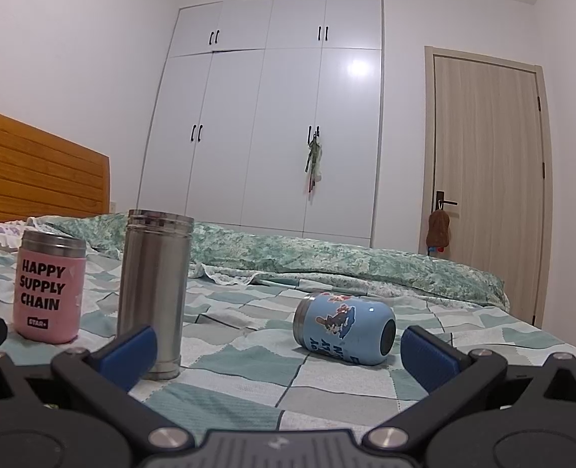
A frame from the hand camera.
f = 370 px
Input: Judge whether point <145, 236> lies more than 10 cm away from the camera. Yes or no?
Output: Yes
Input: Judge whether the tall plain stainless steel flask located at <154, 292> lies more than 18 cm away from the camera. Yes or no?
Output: Yes
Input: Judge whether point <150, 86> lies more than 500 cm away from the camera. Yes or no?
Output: No
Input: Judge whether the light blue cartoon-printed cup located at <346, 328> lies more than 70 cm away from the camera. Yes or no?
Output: No
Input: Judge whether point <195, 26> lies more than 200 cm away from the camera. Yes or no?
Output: Yes
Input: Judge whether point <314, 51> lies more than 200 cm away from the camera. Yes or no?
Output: Yes
